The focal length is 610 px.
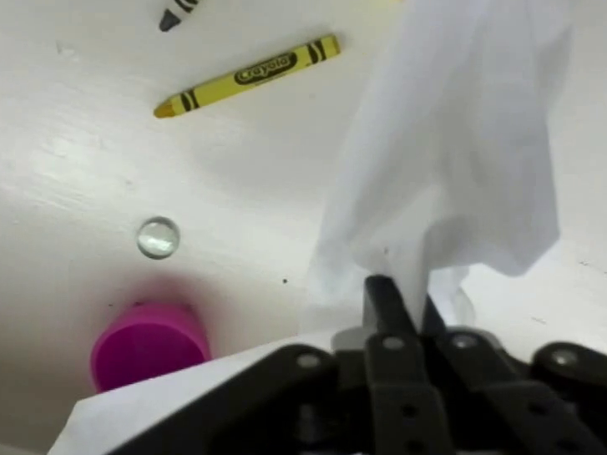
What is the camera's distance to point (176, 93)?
281 mm

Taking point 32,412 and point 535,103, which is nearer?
point 535,103

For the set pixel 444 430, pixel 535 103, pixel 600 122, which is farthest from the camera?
pixel 600 122

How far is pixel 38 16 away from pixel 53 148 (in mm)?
59

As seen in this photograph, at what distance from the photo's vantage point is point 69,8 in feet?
0.87

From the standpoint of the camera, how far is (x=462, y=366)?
121 millimetres

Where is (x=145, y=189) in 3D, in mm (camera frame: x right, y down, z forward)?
(-78, -18, 298)

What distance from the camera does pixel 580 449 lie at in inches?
3.50

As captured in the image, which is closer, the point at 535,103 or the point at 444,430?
the point at 444,430

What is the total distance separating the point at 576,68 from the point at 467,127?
16.9 cm

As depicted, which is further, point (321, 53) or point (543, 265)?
point (543, 265)

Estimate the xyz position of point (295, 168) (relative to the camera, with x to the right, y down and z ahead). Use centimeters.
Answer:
(-0.4, -2.9, 29.9)

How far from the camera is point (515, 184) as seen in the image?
150mm

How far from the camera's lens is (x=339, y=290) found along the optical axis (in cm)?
16.7

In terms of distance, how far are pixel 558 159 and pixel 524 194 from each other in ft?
0.56

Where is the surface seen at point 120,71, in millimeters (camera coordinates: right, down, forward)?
(-83, -71, 276)

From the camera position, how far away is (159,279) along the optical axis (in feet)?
1.04

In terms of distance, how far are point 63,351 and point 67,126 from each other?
125mm

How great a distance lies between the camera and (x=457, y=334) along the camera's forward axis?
0.13m

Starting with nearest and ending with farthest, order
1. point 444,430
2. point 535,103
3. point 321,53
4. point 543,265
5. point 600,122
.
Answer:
point 444,430 → point 535,103 → point 321,53 → point 600,122 → point 543,265

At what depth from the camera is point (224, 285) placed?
0.32 metres

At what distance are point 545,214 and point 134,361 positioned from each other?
231 millimetres

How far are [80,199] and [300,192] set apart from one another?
0.11m
